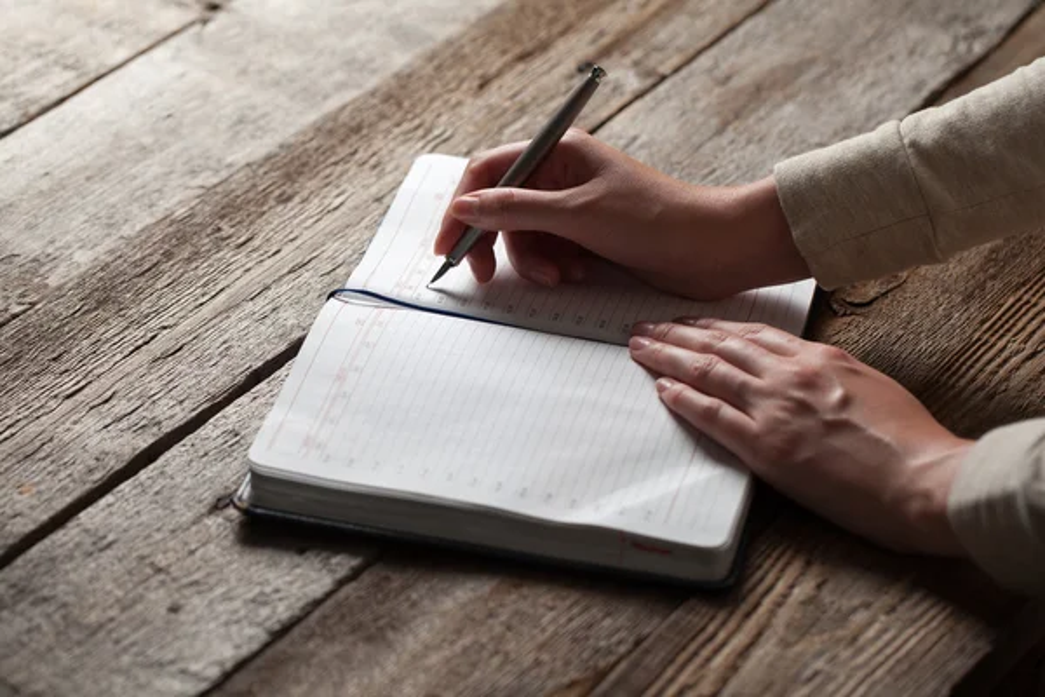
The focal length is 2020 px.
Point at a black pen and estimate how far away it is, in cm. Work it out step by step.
Location: (530, 159)
Endpoints: (431, 284), (601, 68)
Size in pixels = √((601 − 431)² + (284 − 68)²) = 275 px
Physical size ≈ 12.7 cm
Distance from the camera = focal length × physical size ÷ size in pixels = 2020 × 12.7 ÷ 275 = 93.3 cm
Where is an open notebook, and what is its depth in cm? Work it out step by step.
Location: (498, 412)
Endpoints: (295, 365), (749, 480)
Size in pixels = √((749 − 295)² + (480 − 365)²) = 468 px
Physical size ≈ 19.9 cm
Distance from the camera = focal length × physical size ÷ size in pixels = 2020 × 19.9 ÷ 468 = 85.9 cm
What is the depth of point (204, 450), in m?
0.885
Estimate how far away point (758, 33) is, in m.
1.147
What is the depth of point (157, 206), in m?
1.027
